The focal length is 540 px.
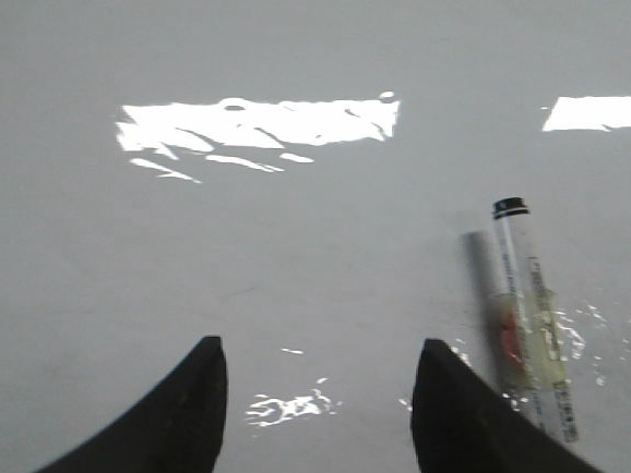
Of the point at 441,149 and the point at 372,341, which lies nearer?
the point at 372,341

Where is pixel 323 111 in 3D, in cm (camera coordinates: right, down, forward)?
(0.4, -5.8, 24.9)

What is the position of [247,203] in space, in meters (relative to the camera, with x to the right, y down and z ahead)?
(-0.028, -0.014, 0.225)

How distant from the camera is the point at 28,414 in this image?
18.0 centimetres

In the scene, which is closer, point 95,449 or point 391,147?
point 95,449

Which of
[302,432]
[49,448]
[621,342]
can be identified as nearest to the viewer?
[49,448]

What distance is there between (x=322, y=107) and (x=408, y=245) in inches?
2.99

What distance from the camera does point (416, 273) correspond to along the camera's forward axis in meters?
0.246

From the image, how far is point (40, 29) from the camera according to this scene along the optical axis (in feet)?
0.694

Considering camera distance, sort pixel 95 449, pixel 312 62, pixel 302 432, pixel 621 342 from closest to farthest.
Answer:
pixel 95 449 → pixel 302 432 → pixel 312 62 → pixel 621 342

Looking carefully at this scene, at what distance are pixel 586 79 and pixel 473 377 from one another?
0.962ft

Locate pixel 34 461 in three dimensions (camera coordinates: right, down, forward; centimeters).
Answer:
(-9.0, 7.2, 17.8)

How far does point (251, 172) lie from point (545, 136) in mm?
173

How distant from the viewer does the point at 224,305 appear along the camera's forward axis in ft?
0.692

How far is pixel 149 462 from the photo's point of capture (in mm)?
69

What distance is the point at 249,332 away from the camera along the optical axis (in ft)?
0.696

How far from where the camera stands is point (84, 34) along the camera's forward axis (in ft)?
0.712

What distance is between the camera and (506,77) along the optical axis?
0.300 m

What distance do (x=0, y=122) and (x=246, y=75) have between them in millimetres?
98

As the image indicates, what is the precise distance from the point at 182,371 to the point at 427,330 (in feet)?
0.538

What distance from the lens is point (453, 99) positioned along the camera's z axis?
281mm

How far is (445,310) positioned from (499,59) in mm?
152
